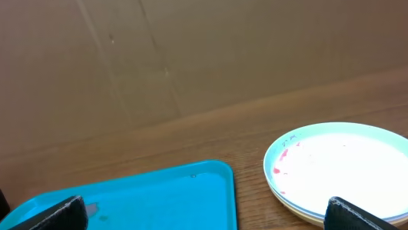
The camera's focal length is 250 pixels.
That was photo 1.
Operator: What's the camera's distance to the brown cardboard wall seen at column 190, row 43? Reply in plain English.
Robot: 0.574 metres, roughly.
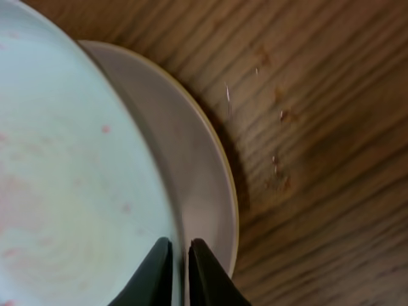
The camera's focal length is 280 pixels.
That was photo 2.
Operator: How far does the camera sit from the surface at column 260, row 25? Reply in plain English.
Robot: Its depth is about 0.141 metres.
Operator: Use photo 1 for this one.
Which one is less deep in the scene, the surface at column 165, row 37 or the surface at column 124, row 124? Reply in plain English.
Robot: It looks like the surface at column 165, row 37 is nearer.
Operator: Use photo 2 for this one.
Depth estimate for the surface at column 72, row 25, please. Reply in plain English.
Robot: 0.165 metres.
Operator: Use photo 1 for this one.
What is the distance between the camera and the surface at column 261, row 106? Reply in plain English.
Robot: The surface at column 261, row 106 sits about 0.577 metres away.
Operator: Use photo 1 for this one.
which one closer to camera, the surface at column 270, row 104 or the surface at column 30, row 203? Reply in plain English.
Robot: The surface at column 30, row 203 is closer.
